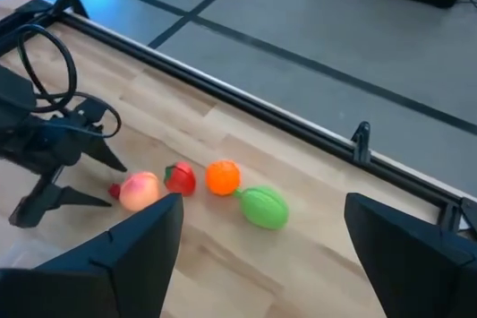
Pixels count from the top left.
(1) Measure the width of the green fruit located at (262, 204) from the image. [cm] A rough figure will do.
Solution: 6 centimeters
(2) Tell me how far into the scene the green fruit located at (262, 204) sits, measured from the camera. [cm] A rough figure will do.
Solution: 39 centimeters
